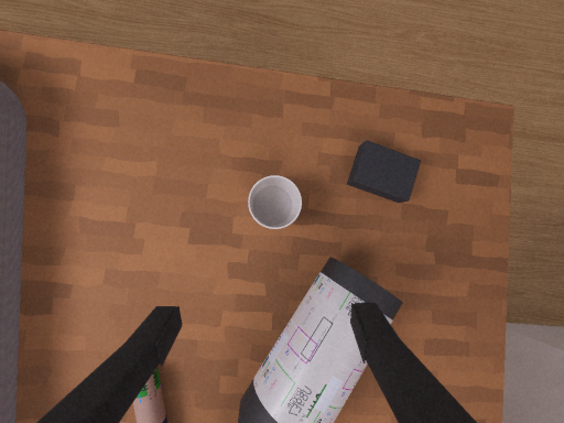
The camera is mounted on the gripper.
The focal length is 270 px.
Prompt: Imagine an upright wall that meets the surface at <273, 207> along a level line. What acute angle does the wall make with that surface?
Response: 90°

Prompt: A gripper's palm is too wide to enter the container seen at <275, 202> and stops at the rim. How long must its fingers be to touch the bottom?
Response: 3.1cm

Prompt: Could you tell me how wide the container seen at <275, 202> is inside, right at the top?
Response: 4.0cm

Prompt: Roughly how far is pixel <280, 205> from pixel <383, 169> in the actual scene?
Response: 9.8cm

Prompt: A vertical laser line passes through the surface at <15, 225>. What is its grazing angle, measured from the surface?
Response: 0°

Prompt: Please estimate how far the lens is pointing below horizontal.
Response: 84°

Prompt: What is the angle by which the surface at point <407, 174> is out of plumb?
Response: 90°

